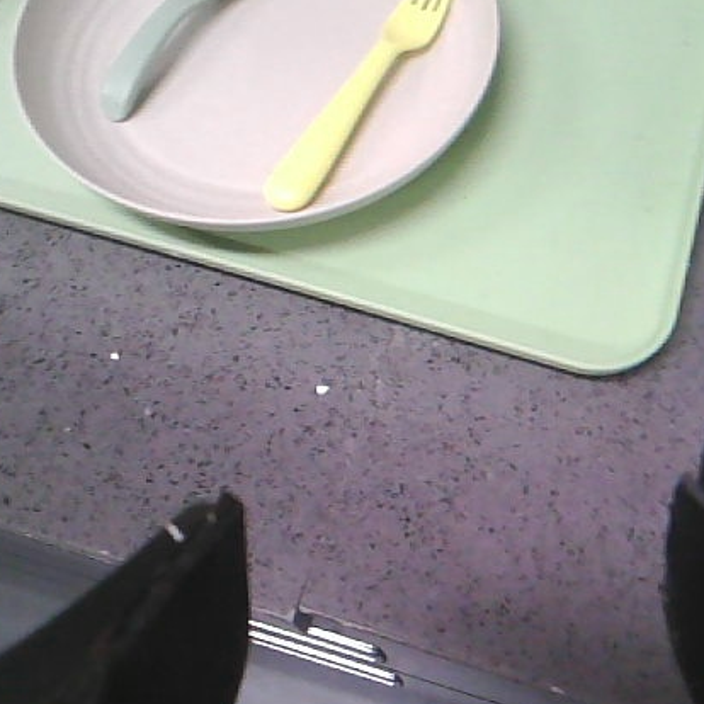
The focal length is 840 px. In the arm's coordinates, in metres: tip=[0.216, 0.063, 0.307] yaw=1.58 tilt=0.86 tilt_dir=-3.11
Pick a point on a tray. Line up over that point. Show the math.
Tray: at (541, 245)
Where the gripper would land: (468, 696)
Error right in the image ≈ 0.038 m
Error up in the image ≈ 0.181 m
Image right, in the arm's axes = (cos(yaw), sin(yaw)) = (cos(1.58), sin(1.58)) = (-0.009, 1.000)
Image up, in the arm's axes = (-sin(yaw), cos(yaw)) = (-1.000, -0.009)
Move = error right × image right + error up × image up = 0.038 × (-0.009, 1.000) + 0.181 × (-1.000, -0.009) = (-0.181, 0.036) m
Goal = tip + move = (0.216, 0.063) + (-0.181, 0.036) = (0.035, 0.099) m
Distance to move = √((-0.181)² + 0.036²) = 0.185 m
Lined up already (within 0.02 m)? 0.185 ≥ 0.02, so no
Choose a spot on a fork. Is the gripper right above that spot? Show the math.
Fork: at (415, 21)
Where the gripper would land: (468, 696)
Error right in the image ≈ -0.016 m
Error up in the image ≈ 0.309 m
Image right, in the arm's axes = (cos(yaw), sin(yaw)) = (cos(1.58), sin(1.58)) = (-0.009, 1.000)
Image up, in the arm's axes = (-sin(yaw), cos(yaw)) = (-1.000, -0.009)
Move = error right × image right + error up × image up = -0.016 × (-0.009, 1.000) + 0.309 × (-1.000, -0.009) = (-0.309, -0.019) m
Goal = tip + move = (0.216, 0.063) + (-0.309, -0.019) = (-0.093, 0.044) m
Distance to move = √((-0.309)² + (-0.019)²) = 0.310 m
Lined up (within 0.02 m)? 0.310 ≥ 0.02, so no
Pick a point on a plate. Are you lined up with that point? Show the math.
Plate: at (257, 60)
Where the gripper would land: (468, 696)
Error right in the image ≈ -0.094 m
Error up in the image ≈ 0.288 m
Image right, in the arm's axes = (cos(yaw), sin(yaw)) = (cos(1.58), sin(1.58)) = (-0.009, 1.000)
Image up, in the arm's axes = (-sin(yaw), cos(yaw)) = (-1.000, -0.009)
Move = error right × image right + error up × image up = -0.094 × (-0.009, 1.000) + 0.288 × (-1.000, -0.009) = (-0.287, -0.097) m
Goal = tip + move = (0.216, 0.063) + (-0.287, -0.097) = (-0.071, -0.034) m
Distance to move = √((-0.287)² + (-0.097)²) = 0.303 m
Lined up (within 0.02 m)? 0.303 ≥ 0.02, so no
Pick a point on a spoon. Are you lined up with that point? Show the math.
Spoon: at (121, 89)
Where the gripper would land: (468, 696)
Error right in the image ≈ -0.154 m
Error up in the image ≈ 0.260 m
Image right, in the arm's axes = (cos(yaw), sin(yaw)) = (cos(1.58), sin(1.58)) = (-0.009, 1.000)
Image up, in the arm's axes = (-sin(yaw), cos(yaw)) = (-1.000, -0.009)
Move = error right × image right + error up × image up = -0.154 × (-0.009, 1.000) + 0.260 × (-1.000, -0.009) = (-0.259, -0.156) m
Goal = tip + move = (0.216, 0.063) + (-0.259, -0.156) = (-0.043, -0.093) m
Distance to move = √((-0.259)² + (-0.156)²) = 0.302 m
Lined up (within 0.02 m)? 0.302 ≥ 0.02, so no
